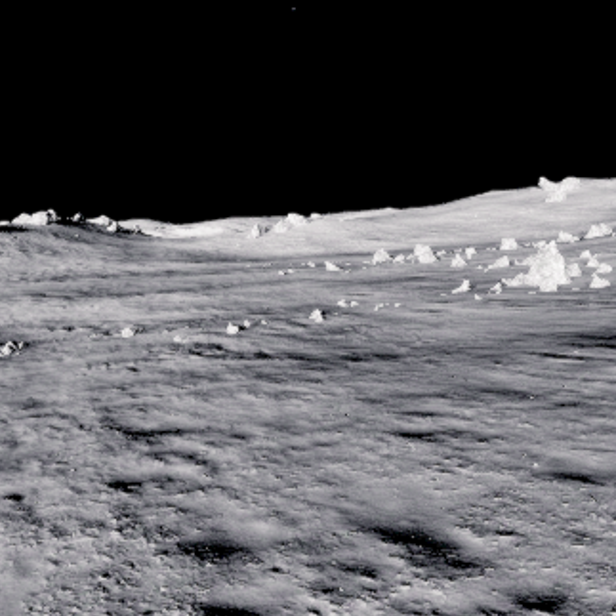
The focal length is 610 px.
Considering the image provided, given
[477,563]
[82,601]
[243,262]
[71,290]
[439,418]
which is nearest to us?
[82,601]

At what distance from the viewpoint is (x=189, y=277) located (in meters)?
47.7

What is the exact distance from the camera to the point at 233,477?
303 inches

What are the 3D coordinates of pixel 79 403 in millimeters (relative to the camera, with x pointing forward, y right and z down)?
(11916, -4660, 1936)

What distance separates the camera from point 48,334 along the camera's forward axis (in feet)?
76.2

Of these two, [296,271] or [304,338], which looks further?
[296,271]

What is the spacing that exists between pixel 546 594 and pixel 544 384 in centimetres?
702

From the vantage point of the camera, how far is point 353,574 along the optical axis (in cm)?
543

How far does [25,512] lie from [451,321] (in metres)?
15.4

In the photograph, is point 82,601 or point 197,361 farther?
point 197,361

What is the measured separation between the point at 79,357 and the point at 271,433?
1023 cm

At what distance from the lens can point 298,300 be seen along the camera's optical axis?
2905cm

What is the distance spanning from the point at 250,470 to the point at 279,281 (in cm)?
3312

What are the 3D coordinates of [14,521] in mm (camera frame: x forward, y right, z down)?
(6613, -3327, 2413)

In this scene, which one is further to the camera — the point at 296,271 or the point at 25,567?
the point at 296,271

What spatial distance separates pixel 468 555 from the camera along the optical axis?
5731mm

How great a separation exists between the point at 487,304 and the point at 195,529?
63.4 ft

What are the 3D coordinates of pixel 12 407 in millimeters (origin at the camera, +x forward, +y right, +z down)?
(12069, -6167, 2075)

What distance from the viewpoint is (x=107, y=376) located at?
14493 mm

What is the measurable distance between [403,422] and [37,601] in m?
6.02

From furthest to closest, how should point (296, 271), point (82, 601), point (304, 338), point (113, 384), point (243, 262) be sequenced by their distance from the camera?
point (243, 262) → point (296, 271) → point (304, 338) → point (113, 384) → point (82, 601)

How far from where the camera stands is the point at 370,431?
9.32 m

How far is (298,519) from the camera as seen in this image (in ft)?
21.3
